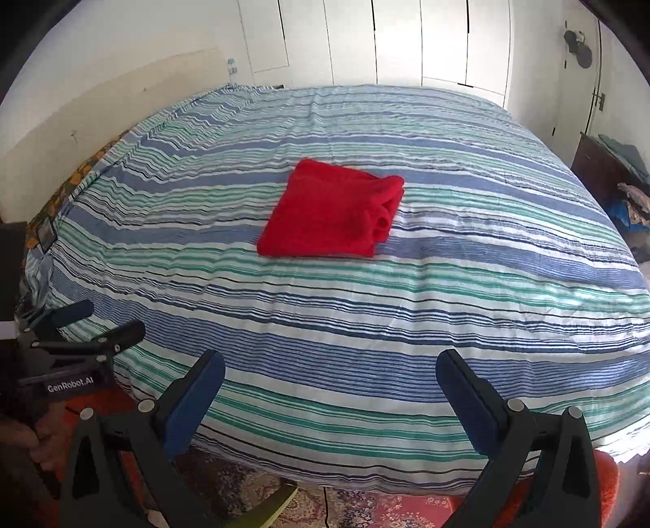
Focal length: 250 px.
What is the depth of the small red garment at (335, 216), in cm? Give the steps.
Real span: about 18.8 cm
Opposite edges: (276, 205), (390, 227)
Span in pixels = sqrt((390 - 276)^2 + (227 - 205)^2) = 116 px
Depth = focal length * real span / span in pixels = 250 * 18.8 / 116 = 40.5 cm
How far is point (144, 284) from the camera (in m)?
0.372
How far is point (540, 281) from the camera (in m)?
0.293
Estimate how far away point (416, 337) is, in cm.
27.1
